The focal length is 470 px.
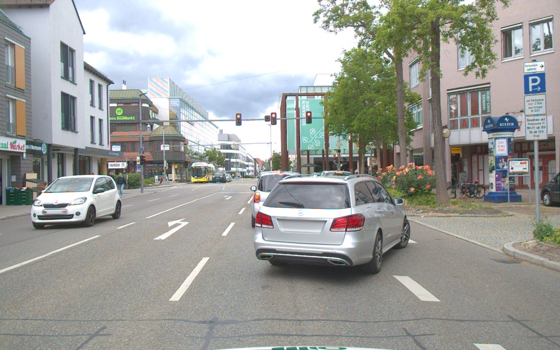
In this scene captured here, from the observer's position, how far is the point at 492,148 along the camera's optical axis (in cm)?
2384

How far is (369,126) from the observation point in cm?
2761

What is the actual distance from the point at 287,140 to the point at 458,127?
3813 centimetres

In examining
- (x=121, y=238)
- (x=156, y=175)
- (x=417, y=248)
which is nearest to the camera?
(x=417, y=248)

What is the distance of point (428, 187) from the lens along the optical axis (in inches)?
805

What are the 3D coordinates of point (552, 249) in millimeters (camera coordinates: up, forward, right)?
(-1363, 8693, 4941)

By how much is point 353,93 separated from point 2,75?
19.3 meters

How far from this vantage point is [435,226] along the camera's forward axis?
1408cm

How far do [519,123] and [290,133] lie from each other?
139 ft

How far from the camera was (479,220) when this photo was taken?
1534 cm

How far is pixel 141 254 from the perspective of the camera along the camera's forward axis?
8914 millimetres

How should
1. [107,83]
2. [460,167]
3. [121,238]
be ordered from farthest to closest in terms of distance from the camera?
[107,83]
[460,167]
[121,238]

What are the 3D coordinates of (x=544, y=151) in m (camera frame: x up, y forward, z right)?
(1.43, 33.48, 18.44)

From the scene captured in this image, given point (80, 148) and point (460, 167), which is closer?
point (80, 148)

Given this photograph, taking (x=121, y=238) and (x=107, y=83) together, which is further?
(x=107, y=83)

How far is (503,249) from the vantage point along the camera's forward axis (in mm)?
9902

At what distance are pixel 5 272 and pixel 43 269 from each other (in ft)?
1.71

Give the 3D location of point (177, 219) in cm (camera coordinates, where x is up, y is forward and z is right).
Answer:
(-147, 1541, -349)

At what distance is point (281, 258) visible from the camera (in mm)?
6789

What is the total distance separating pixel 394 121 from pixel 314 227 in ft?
75.5

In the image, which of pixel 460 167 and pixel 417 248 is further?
pixel 460 167

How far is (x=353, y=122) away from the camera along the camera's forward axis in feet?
97.1

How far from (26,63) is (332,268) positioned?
2521 cm
